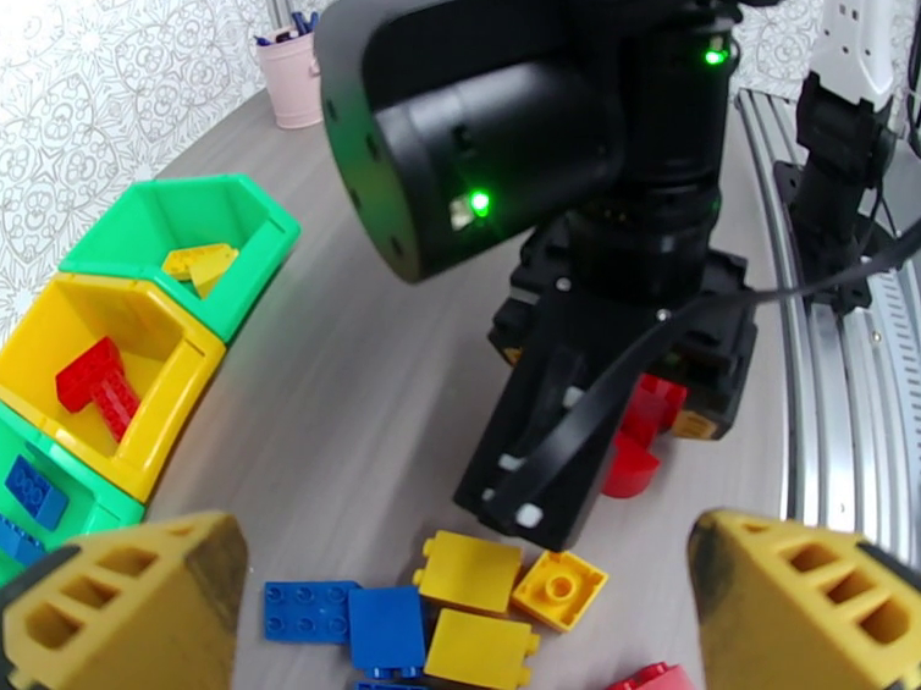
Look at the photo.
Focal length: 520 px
Would the claim 'the blue brick near <47, 497> sits to the left of the blue lego near <304, 611> from the camera's view' be a mistake?
no
Camera's view: is leftward or rightward the way to push the blue brick near <47, 497> so it ends up touching the blue lego near <304, 611>?
rightward
Scanning the photo bottom row first and moving up, which gets encountered later, the blue brick near <47, 497> or the blue lego near <304, 611>?
the blue brick
If the green plastic bin near <159, 216> were pushed to the right in the image, would it end up nearer the photo's centre?
yes
Which side edge of the image is the green plastic bin near <159, 216> close to, right or left?
left
